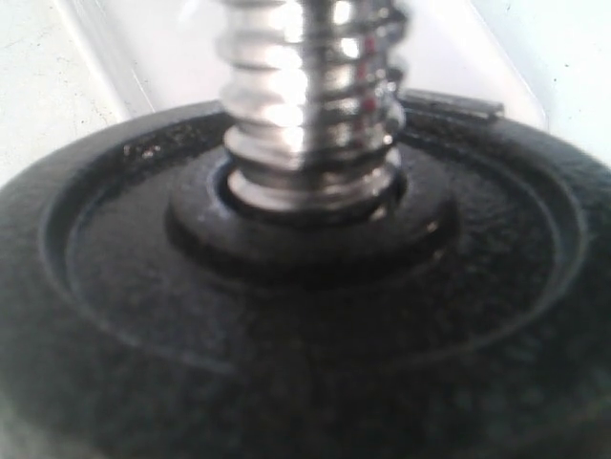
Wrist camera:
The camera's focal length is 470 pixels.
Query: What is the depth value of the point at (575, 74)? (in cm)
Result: About 25.5cm.
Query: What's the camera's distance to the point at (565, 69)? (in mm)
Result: About 256mm.
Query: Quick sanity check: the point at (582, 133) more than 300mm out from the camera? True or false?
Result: False.
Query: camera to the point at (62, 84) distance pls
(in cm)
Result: About 24.9cm.
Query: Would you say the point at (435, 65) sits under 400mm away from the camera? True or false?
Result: True.
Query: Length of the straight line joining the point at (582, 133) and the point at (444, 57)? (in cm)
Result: About 8.2cm.
